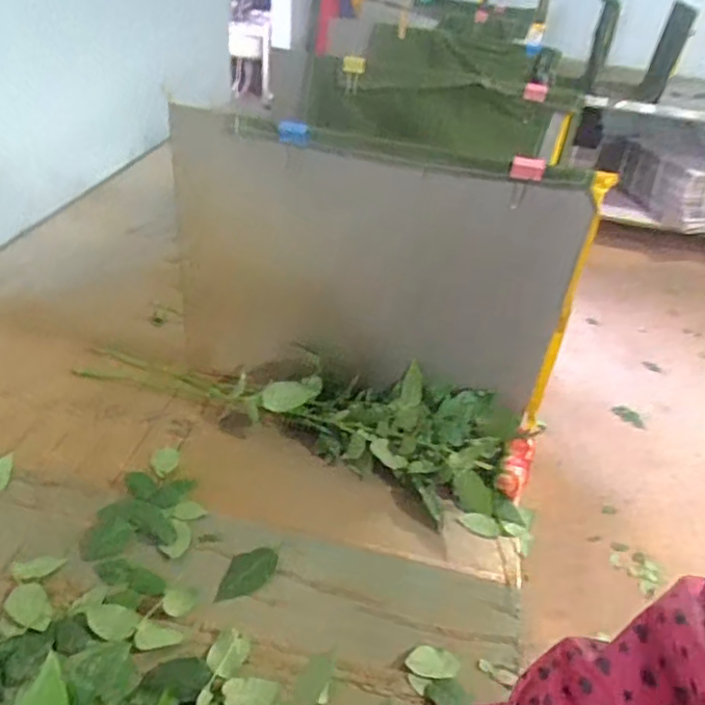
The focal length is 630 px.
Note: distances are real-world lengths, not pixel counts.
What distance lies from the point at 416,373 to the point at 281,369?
0.625 feet

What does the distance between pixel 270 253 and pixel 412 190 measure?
226 millimetres

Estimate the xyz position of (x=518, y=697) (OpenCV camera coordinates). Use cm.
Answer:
(10.3, 21.3, 39.2)

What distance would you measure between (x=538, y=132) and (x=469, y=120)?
132 millimetres

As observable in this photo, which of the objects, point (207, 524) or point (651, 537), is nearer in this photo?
point (207, 524)

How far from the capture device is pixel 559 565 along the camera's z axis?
1.600m

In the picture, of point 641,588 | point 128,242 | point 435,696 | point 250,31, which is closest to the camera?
point 435,696

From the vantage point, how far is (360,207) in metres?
0.763

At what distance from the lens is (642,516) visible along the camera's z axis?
1.778 m

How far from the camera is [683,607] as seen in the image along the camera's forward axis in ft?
1.193

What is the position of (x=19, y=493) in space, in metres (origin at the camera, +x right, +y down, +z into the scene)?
(-0.390, 0.165, 0.740)

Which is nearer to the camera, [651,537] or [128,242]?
[128,242]

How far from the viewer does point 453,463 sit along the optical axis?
81.1cm

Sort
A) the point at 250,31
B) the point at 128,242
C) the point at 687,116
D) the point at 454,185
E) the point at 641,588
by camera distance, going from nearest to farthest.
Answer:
the point at 454,185 < the point at 128,242 < the point at 641,588 < the point at 687,116 < the point at 250,31

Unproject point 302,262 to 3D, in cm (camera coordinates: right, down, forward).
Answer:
(-6.8, -12.2, 85.6)

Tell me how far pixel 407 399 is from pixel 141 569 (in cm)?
38.5

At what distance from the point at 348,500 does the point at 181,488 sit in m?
0.205

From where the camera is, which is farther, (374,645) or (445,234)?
(445,234)

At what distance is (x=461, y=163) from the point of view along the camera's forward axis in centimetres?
67.8

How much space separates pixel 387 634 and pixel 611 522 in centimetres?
129.8

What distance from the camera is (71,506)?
73.6 centimetres

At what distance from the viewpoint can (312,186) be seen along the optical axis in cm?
74.6

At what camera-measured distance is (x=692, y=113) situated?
2.363 meters
